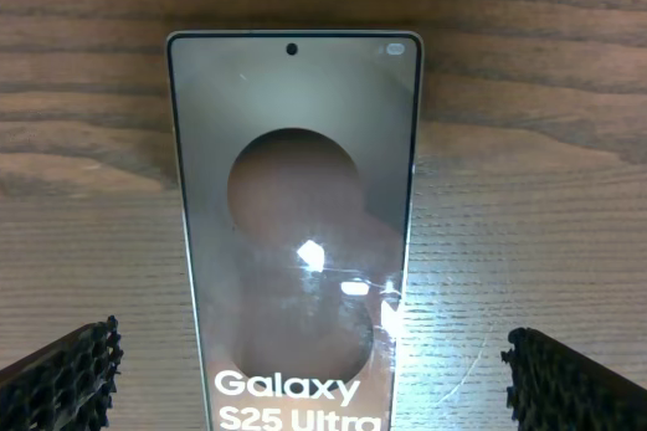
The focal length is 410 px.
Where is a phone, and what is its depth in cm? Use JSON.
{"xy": [296, 99], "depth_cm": 12.3}
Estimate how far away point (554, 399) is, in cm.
7.9
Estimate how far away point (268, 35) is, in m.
0.12
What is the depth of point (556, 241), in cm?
14.8
